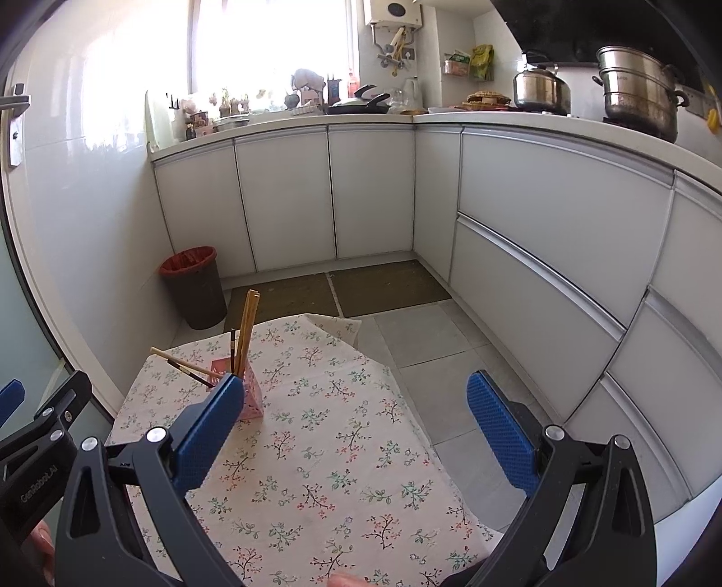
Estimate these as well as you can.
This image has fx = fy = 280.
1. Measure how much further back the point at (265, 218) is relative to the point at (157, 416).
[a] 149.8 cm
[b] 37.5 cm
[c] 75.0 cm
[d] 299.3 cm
c
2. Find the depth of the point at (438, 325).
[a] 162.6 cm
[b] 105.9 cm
b
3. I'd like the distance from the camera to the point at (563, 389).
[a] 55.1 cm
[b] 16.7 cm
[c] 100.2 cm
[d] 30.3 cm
a
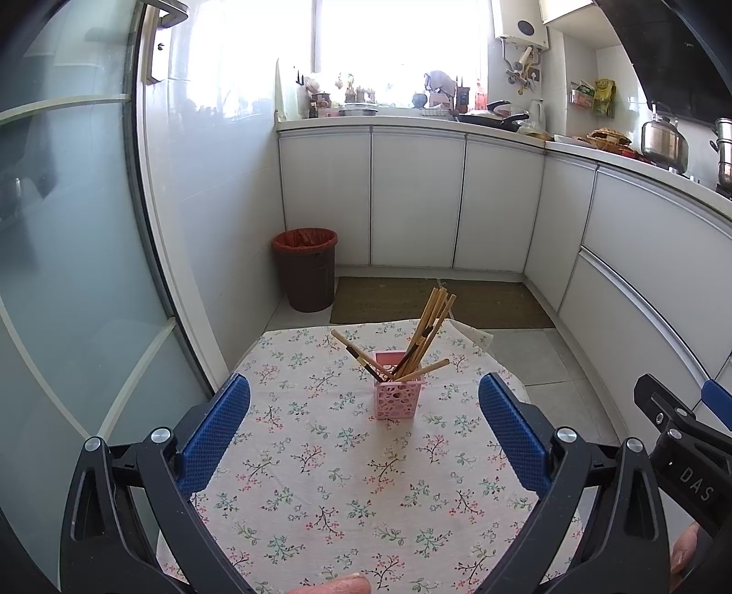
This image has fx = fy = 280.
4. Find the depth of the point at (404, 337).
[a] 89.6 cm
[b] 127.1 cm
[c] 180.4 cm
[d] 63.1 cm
d
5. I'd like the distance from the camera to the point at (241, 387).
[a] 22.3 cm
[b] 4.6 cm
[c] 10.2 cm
c
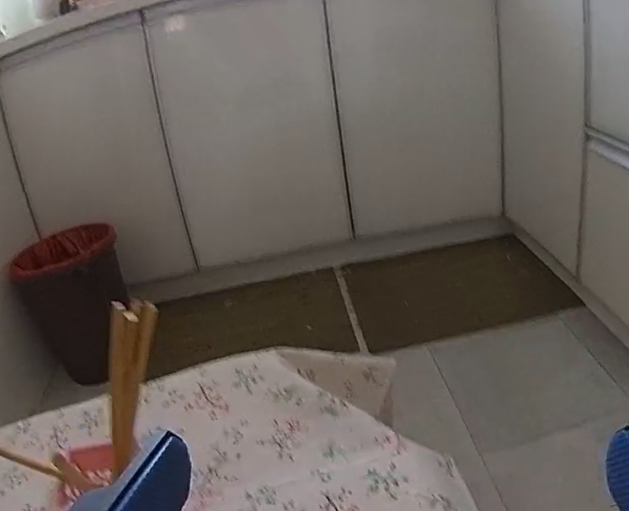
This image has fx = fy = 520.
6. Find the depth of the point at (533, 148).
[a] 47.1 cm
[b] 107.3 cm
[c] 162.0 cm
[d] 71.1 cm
b
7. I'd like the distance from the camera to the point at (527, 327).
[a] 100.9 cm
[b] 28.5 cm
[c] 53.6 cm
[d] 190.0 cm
a
